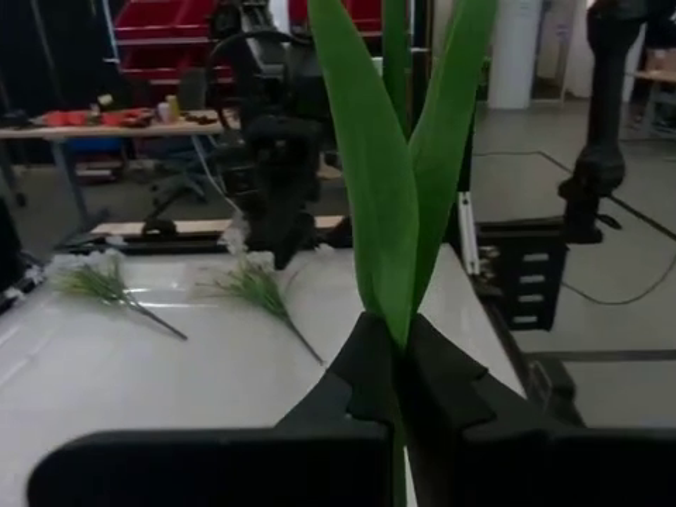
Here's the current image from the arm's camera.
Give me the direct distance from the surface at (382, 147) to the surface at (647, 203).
4.02 metres
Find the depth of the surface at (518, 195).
3.56 metres
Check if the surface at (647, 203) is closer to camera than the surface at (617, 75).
No
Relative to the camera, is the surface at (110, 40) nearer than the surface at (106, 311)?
No
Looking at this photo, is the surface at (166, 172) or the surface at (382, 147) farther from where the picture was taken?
The surface at (166, 172)
